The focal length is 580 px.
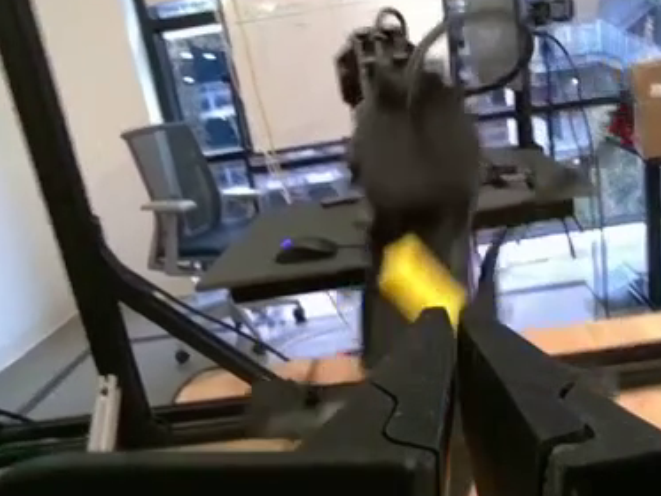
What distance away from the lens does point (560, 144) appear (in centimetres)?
339.9

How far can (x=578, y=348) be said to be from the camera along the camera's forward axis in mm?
732

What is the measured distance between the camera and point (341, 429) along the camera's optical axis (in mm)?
62

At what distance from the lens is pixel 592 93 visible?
330.0 cm

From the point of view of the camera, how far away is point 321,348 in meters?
2.803

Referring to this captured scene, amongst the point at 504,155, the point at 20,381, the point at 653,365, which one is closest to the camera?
the point at 653,365

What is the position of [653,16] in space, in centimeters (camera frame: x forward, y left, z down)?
(313.3, -190.9, -137.3)

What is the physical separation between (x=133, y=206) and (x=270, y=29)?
1314 mm

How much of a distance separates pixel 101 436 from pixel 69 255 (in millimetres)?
209

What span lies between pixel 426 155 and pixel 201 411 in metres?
0.602

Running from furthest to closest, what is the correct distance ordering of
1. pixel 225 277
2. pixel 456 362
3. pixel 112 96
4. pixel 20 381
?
1. pixel 112 96
2. pixel 20 381
3. pixel 225 277
4. pixel 456 362

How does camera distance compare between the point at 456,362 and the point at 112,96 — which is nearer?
the point at 456,362

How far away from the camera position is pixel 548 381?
0.232 feet

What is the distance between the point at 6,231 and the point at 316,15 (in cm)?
205.6

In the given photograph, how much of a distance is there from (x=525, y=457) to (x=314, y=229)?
1288mm

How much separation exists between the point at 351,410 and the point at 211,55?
3.795 meters

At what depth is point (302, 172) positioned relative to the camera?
3.395 m

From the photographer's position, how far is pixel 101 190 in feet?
11.537

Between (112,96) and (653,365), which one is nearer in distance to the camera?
(653,365)

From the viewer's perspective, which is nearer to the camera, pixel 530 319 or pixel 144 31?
pixel 530 319

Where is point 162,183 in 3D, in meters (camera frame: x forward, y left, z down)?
(2.917, 0.806, -0.319)

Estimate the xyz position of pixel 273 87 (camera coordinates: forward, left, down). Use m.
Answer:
(3.199, 0.300, -0.885)

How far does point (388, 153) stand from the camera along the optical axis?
27.8 cm
